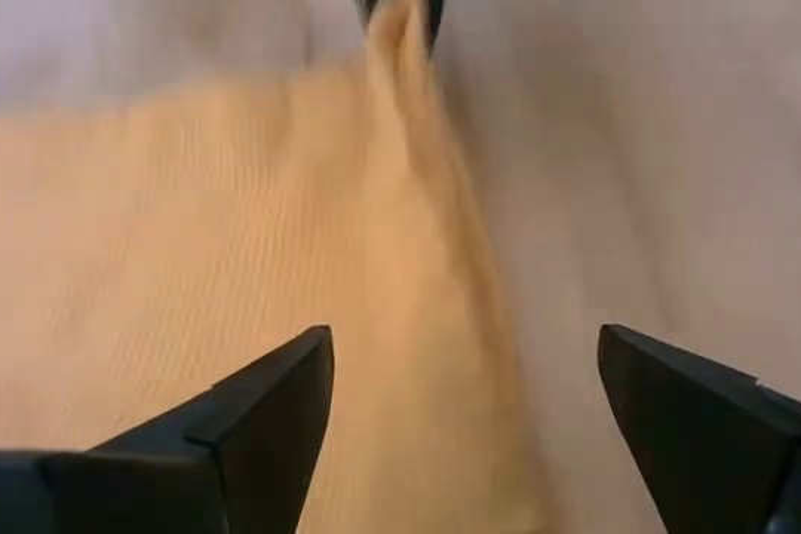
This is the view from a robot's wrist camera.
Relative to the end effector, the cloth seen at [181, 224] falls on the left.
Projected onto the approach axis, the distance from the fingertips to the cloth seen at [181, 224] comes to 0.09 metres.
